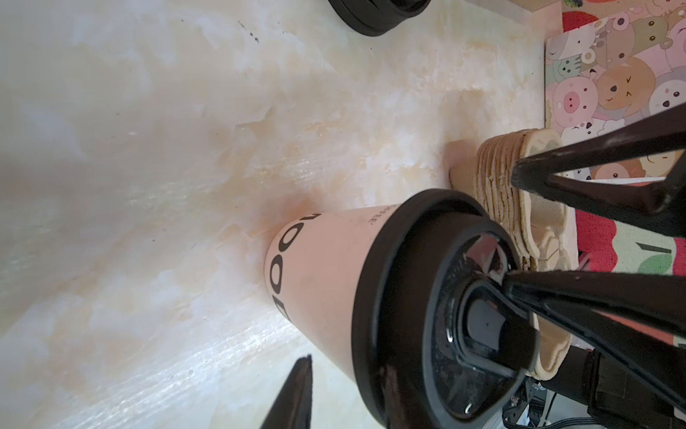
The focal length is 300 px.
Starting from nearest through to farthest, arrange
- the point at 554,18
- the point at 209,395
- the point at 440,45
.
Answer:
the point at 209,395 < the point at 440,45 < the point at 554,18

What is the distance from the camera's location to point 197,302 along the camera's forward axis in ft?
0.546

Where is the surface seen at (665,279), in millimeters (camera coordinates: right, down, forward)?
(96, 18, 89)

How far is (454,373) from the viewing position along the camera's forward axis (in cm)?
10.2

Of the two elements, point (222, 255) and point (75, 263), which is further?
point (222, 255)

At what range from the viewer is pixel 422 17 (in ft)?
0.905

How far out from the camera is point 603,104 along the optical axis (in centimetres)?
40.7

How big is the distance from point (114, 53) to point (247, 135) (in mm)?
69

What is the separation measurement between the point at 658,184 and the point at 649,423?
0.324 metres

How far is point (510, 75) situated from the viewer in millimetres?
391

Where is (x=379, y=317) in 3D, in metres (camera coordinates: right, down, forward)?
(0.011, 0.030, 0.096)

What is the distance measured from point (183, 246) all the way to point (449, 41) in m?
0.304

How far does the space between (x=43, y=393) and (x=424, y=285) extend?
0.535 feet

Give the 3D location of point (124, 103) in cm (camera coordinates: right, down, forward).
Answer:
(-10.4, -5.0, 14.2)

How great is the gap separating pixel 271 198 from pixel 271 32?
9.8 centimetres

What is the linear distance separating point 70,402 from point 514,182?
22.3 cm

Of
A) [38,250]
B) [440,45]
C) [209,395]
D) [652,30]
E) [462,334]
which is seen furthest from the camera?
[652,30]

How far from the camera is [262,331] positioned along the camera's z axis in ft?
0.624

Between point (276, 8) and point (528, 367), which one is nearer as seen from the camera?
point (528, 367)

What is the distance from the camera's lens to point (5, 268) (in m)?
0.122

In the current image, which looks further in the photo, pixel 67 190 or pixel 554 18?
pixel 554 18

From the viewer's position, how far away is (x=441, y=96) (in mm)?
298

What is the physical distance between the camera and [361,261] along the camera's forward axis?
0.355ft
